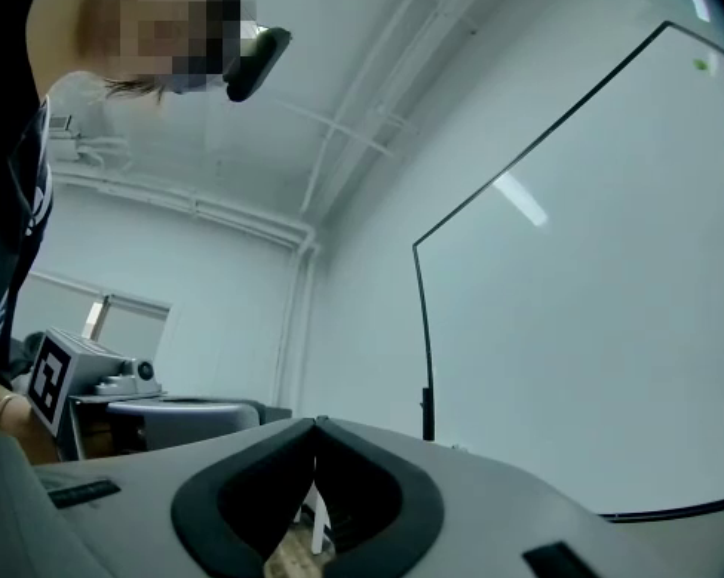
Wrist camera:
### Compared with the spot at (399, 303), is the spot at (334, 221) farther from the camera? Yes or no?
yes

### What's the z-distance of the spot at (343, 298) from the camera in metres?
1.86 metres

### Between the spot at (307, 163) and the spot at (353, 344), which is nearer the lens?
the spot at (353, 344)

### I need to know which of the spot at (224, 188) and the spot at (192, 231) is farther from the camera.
the spot at (224, 188)

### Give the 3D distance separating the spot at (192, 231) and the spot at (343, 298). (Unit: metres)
1.58 metres

